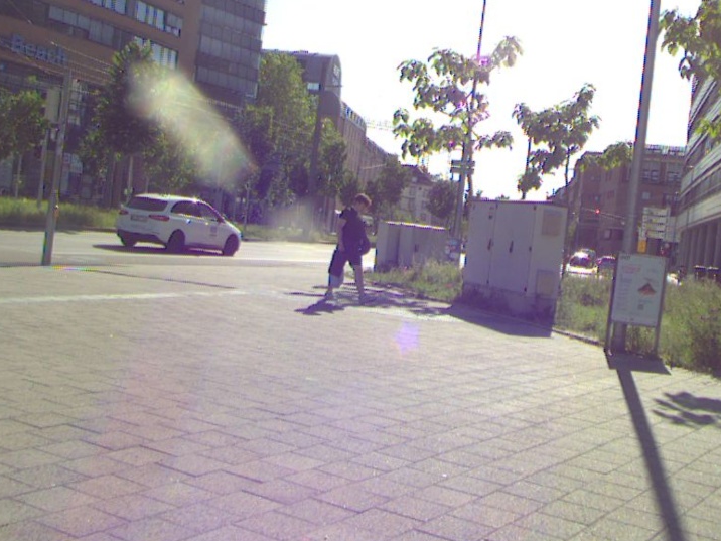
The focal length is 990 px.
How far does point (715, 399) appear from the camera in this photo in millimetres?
9506

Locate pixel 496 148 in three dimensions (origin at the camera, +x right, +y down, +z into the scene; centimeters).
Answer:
(317, -273, 2283)

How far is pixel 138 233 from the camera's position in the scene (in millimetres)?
27184

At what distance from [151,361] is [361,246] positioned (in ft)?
26.2

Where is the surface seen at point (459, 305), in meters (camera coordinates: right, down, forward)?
(1.80, 0.61, 17.75)

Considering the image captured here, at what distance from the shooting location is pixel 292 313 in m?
13.8

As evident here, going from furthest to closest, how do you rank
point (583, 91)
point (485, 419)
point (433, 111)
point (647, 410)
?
point (583, 91), point (433, 111), point (647, 410), point (485, 419)

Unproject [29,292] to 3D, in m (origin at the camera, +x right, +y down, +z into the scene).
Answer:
(-4.24, 0.27, 13.06)

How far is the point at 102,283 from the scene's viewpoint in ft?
50.6

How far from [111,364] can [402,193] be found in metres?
62.0

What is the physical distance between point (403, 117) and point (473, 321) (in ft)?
33.3

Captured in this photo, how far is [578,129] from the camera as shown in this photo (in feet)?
105

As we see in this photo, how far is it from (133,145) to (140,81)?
227 cm

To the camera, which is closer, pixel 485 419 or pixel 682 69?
pixel 485 419

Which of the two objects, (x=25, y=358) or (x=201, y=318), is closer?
(x=25, y=358)

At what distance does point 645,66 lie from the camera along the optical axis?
1266 cm

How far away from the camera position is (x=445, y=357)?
10.6 m

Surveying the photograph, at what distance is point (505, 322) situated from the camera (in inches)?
613

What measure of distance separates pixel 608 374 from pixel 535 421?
3.44 metres

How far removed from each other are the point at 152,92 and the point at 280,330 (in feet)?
83.8

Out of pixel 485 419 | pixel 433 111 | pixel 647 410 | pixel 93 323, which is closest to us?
pixel 485 419

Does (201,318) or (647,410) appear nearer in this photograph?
(647,410)

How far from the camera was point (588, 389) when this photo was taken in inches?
368
